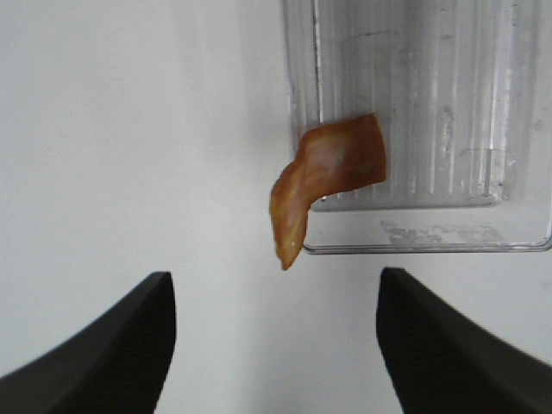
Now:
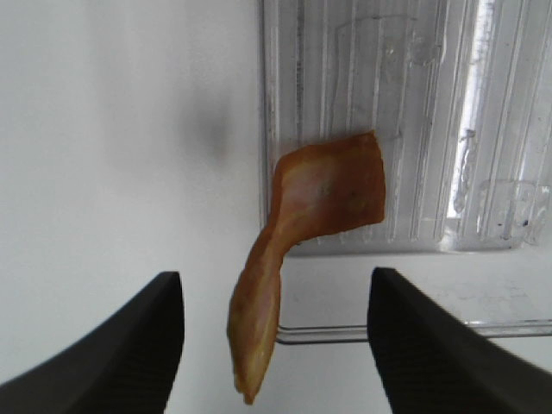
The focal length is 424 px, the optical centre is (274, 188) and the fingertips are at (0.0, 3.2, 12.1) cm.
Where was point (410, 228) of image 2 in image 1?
[408, 187]
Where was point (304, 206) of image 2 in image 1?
[326, 169]
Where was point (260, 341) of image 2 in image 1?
[291, 231]
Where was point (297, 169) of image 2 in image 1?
[319, 141]
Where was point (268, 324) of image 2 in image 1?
[297, 226]
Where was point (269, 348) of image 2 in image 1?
[298, 243]
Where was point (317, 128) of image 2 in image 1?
[333, 113]
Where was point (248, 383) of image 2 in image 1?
[284, 252]
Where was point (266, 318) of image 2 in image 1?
[295, 220]
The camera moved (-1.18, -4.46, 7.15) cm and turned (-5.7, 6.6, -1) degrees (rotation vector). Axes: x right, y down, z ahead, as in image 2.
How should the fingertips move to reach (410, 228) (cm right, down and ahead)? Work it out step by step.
Match in image 1: (408, 187)
Lens distortion: small
Corrected for the turn = (408, 187) rotated by (5.7, -6.6, 1) degrees = (357, 147)
Parallax in y = 147 - 228 = -81 px
Pixels from centre = 147 - 188 = -41 px
Depth = (focal length * move down - pixels from centre * move ahead) / parallax = (424 * (-4.46) - (-41) * 7.15) / (-81) = (-1891.04 - (-293.15)) / (-81) = -1597.89 / (-81) = 19.7 cm
Right of the camera = (x - centre x) * depth / focal length = (410 - 274) * 19.7 / 424 = 6.3 cm
Down from the camera = (y - centre y) * depth / focal length = (228 - 188) * 19.7 / 424 = 1.9 cm
From the fingertips = (right, down, depth) - fingertips = (6.3, 1.9, 19.7) - (0.0, 3.2, 12.1) = (6.3, -1.3, 7.6) cm
Is that point where the fingertips would close? no
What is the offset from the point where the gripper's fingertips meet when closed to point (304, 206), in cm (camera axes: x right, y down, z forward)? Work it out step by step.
Match in image 1: (326, 169)
Lens distortion: small
Corrected for the turn = (326, 169) rotated by (5.7, -6.6, 1) degrees = (278, 127)
Parallax in y = 127 - 206 = -79 px
Pixels from centre = 127 - 188 = -61 px
Depth = (focal length * move down - pixels from centre * move ahead) / parallax = (424 * (-4.46) - (-61) * 7.15) / (-79) = (-1891.04 - (-436.15)) / (-79) = -1454.89 / (-79) = 18.4 cm
Right of the camera = (x - centre x) * depth / focal length = (304 - 274) * 18.4 / 424 = 1.3 cm
Down from the camera = (y - centre y) * depth / focal length = (206 - 188) * 18.4 / 424 = 0.8 cm
From the fingertips = (right, down, depth) - fingertips = (1.3, 0.8, 18.4) - (0.0, 3.2, 12.1) = (1.3, -2.4, 6.3) cm
Is that point where the fingertips would close? no
